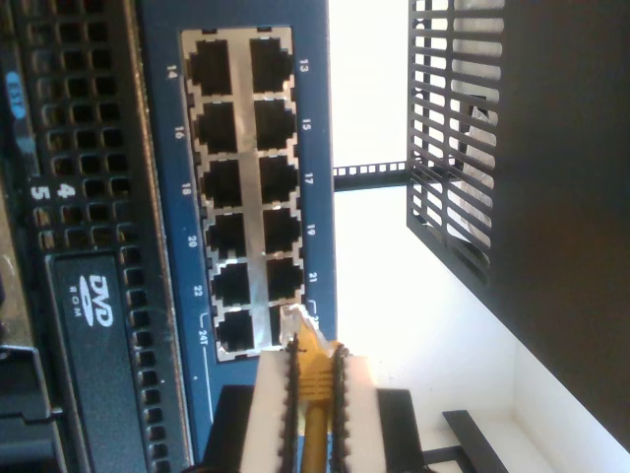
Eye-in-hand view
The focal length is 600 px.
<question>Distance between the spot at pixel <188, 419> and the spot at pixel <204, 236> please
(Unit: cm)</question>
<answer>approx 5.4 cm</answer>
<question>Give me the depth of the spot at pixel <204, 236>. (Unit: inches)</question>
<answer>Approximately 6.1 in.</answer>
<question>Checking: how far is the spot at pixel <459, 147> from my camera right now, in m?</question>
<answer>Approximately 0.468 m.</answer>
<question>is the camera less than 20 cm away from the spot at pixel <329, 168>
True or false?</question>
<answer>True.</answer>
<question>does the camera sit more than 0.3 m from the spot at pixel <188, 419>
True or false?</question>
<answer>False.</answer>
